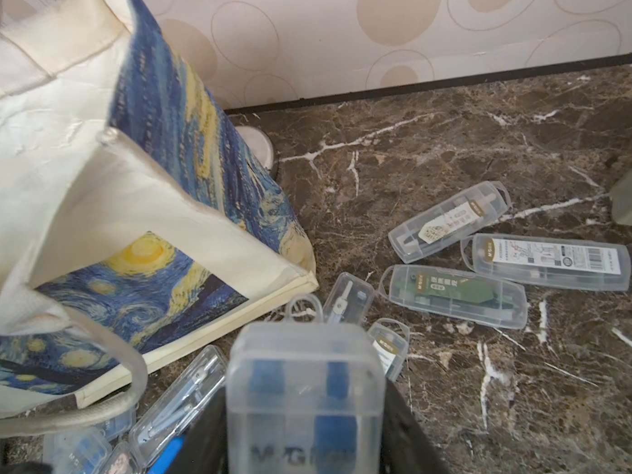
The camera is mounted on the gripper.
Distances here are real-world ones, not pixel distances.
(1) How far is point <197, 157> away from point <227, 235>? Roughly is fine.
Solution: approximately 58 mm
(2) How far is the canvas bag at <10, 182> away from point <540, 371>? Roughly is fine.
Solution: approximately 508 mm
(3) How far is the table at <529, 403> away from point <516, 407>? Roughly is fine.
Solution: approximately 11 mm
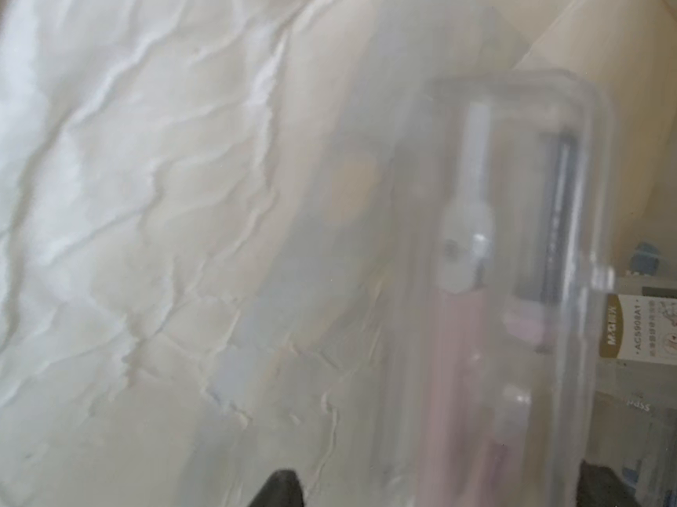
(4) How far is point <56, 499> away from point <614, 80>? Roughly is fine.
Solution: approximately 191 mm
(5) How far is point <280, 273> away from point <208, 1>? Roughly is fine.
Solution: approximately 55 mm
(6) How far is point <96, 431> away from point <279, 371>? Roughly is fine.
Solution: approximately 38 mm
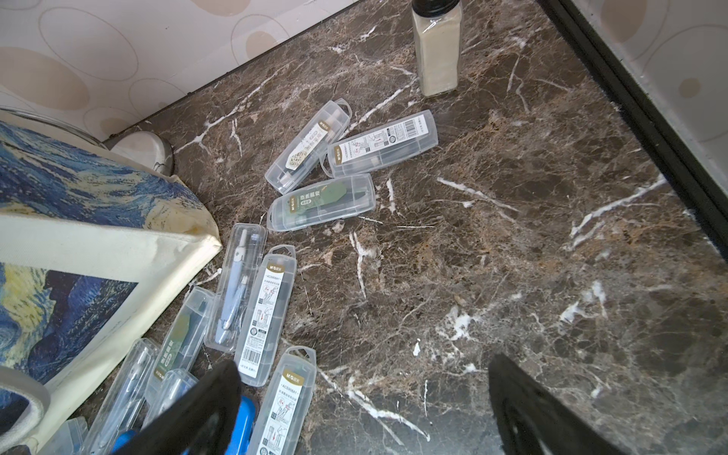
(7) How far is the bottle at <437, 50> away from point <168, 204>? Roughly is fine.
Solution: approximately 340 mm
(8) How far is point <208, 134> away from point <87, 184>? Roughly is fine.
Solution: approximately 204 mm
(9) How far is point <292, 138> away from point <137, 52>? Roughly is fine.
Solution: approximately 305 mm
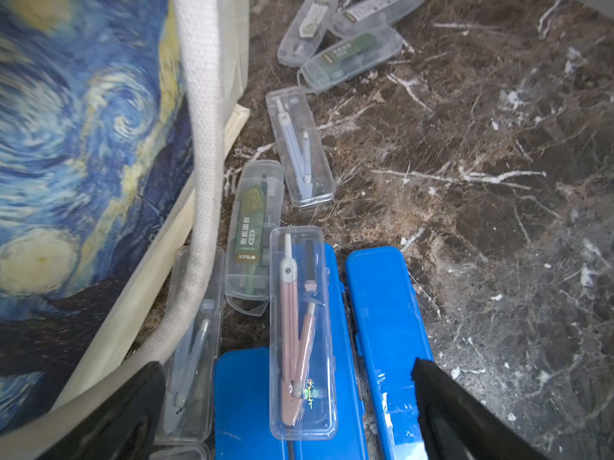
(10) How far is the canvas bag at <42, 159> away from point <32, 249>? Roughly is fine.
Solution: approximately 37 mm
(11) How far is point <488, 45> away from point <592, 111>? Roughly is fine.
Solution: approximately 134 mm
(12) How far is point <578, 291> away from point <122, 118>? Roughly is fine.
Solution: approximately 360 mm
